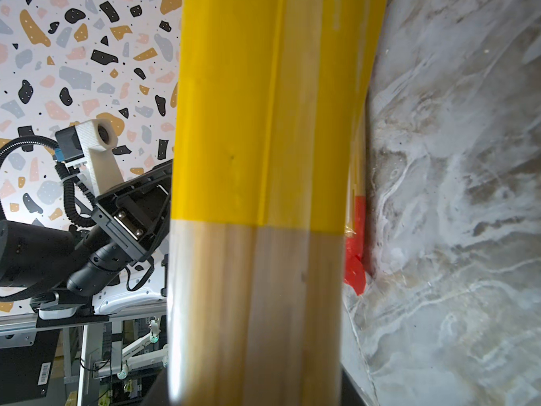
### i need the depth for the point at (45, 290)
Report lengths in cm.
26.8 cm.

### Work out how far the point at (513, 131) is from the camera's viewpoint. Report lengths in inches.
About 5.6 in.

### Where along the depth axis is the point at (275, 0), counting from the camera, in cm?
About 6.1 cm from the camera.

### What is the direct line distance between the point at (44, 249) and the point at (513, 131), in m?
I'd say 0.369 m.

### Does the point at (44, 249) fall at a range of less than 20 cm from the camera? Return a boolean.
false

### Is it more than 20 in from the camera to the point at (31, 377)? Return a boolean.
true

